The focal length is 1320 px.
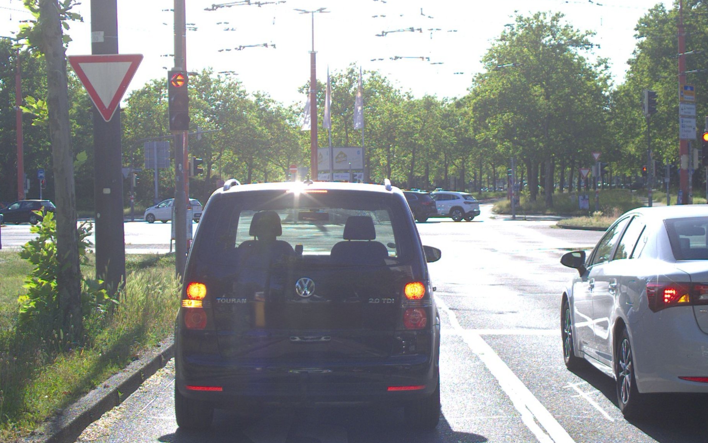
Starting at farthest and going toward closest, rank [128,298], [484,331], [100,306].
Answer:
[484,331]
[128,298]
[100,306]

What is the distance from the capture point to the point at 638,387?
9.01 meters

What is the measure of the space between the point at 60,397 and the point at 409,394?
8.54 ft

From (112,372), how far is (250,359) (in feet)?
8.74

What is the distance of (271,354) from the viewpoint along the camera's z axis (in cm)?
798

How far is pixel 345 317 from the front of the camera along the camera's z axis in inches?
316

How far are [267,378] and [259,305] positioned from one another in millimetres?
439

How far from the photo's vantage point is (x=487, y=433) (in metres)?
8.66

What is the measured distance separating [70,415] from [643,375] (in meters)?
3.74

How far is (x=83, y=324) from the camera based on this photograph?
1193 cm

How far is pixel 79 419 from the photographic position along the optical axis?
837 centimetres

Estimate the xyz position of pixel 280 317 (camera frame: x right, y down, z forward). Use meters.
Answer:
(-0.44, 0.58, 8.01)

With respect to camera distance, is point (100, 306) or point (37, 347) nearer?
point (37, 347)

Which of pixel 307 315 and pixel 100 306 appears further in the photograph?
pixel 100 306

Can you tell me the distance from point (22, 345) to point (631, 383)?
5717mm

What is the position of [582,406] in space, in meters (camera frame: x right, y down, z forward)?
(1.68, 1.35, 9.70)

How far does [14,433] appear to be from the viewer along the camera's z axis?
770 cm

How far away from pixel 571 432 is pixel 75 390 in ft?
11.5

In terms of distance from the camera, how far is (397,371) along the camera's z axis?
314 inches

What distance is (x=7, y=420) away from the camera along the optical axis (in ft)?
25.9

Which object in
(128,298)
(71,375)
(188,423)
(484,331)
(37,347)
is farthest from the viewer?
(484,331)

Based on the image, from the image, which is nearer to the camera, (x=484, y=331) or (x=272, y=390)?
(x=272, y=390)

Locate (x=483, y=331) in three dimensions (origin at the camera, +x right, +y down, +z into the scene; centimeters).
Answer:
(149, 125, 1507)
